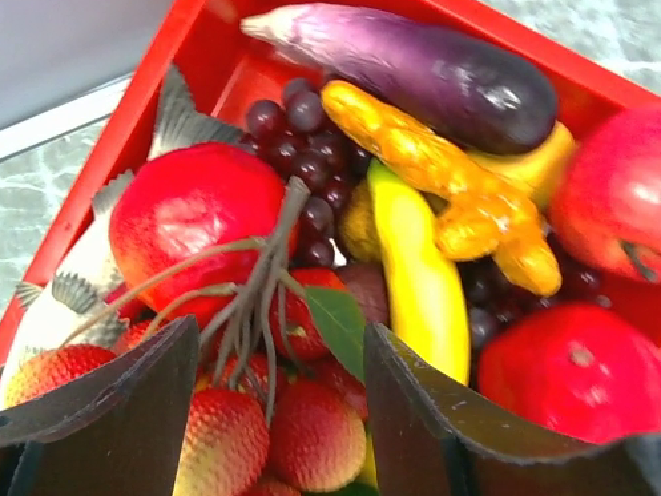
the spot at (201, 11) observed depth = 24.7 centimeters
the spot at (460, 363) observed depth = 23.4 centimeters
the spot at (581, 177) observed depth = 23.4 centimeters
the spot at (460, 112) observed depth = 24.3 centimeters
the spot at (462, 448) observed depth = 6.4 centimeters
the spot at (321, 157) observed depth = 25.6 centimeters
